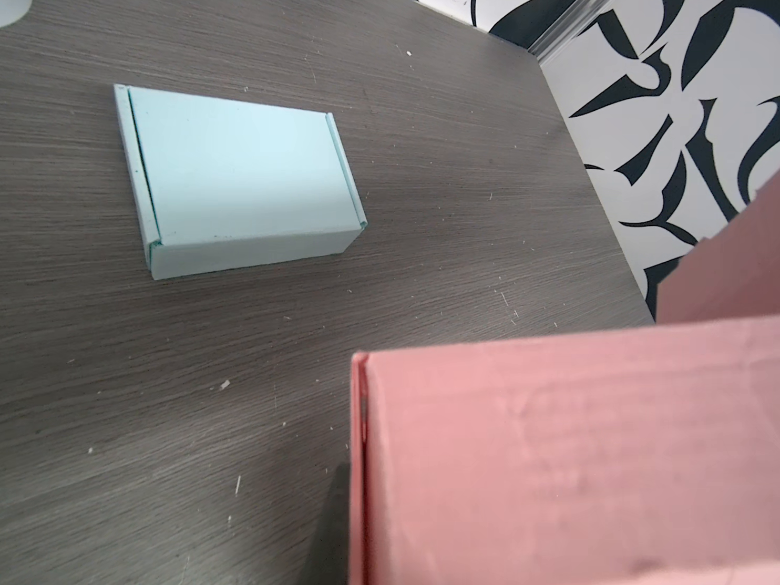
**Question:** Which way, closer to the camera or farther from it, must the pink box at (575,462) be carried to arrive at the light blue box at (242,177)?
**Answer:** Farther.

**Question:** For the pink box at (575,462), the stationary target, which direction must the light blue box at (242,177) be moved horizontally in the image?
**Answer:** Right.

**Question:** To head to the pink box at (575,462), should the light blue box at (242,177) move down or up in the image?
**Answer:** Down.

